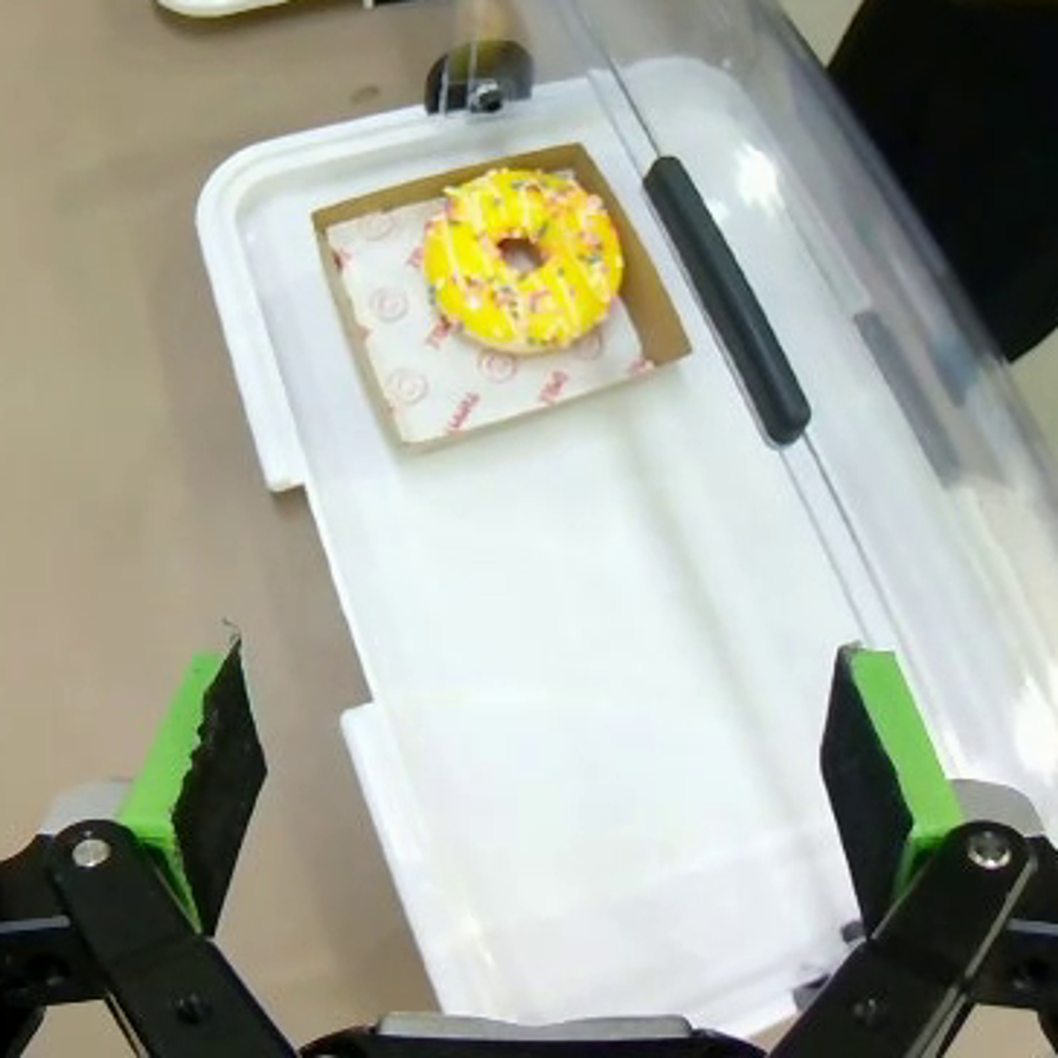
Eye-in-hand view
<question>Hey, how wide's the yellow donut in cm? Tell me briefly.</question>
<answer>The real width of the yellow donut is roughly 9.1 cm.</answer>
